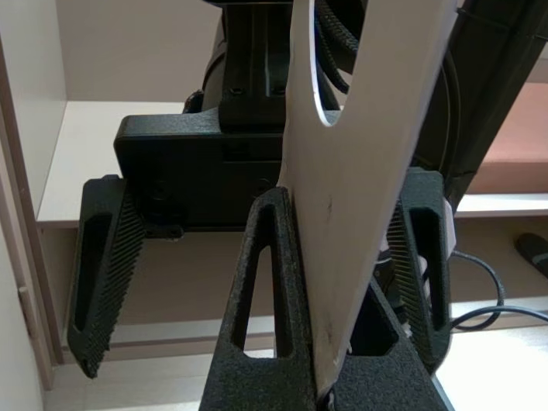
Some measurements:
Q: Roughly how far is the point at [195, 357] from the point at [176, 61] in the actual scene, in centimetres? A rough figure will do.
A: Roughly 72 cm.
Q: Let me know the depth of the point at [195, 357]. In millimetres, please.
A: Close to 1152 mm.
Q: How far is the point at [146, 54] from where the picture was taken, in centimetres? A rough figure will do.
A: Its depth is about 123 cm.
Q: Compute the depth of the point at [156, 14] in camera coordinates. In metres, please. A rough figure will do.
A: About 1.17 m from the camera.
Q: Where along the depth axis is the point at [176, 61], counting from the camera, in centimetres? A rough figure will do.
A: About 126 cm.
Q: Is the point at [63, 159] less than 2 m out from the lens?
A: Yes.
